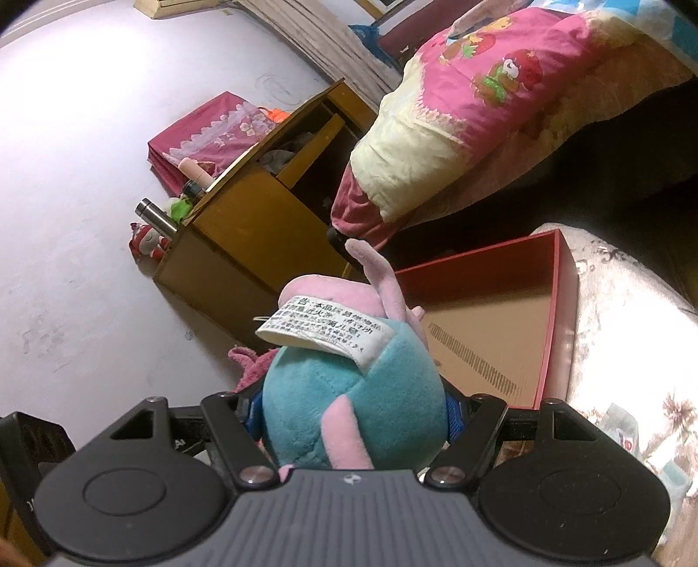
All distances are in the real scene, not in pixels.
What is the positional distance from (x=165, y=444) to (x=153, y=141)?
148.9cm

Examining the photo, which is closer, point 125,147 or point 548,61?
point 548,61

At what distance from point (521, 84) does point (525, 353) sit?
1.077 feet

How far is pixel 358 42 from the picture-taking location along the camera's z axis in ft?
6.567

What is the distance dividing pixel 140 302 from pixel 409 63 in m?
1.513

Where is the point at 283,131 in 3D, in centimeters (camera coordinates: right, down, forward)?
(-25.8, -64.4, 108.1)

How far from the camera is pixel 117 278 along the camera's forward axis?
3.170ft

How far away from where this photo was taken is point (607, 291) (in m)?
0.256

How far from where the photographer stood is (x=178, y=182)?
1158 mm

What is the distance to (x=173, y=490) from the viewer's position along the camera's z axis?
0.153ft

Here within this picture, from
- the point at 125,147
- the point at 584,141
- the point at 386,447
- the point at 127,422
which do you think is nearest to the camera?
the point at 127,422

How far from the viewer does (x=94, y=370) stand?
83.0cm

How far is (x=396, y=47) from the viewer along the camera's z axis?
6.464 ft

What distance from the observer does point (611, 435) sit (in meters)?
0.184

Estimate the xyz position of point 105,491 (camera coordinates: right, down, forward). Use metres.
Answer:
(-0.047, 0.036, 0.040)

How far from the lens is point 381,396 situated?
91 mm

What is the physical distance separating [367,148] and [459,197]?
17.6cm

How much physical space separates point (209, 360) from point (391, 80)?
245.7cm

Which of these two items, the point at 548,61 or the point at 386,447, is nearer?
the point at 386,447

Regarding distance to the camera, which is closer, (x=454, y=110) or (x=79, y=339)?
(x=454, y=110)

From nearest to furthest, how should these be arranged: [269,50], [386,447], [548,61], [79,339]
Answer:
[386,447], [548,61], [79,339], [269,50]

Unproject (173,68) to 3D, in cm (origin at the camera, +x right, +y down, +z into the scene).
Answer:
(-105.2, -138.4, 132.0)

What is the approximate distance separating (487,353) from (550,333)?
4.89 inches
